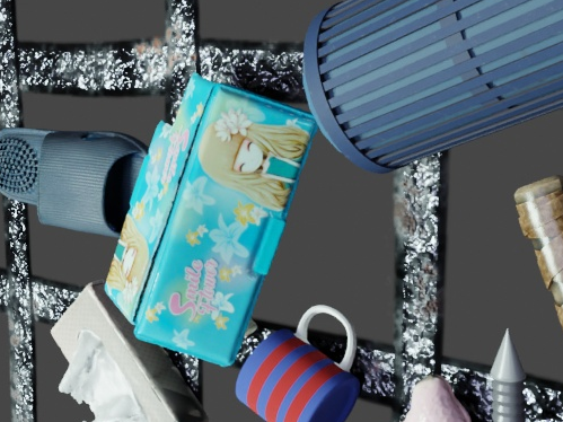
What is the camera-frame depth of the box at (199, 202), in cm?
89.0
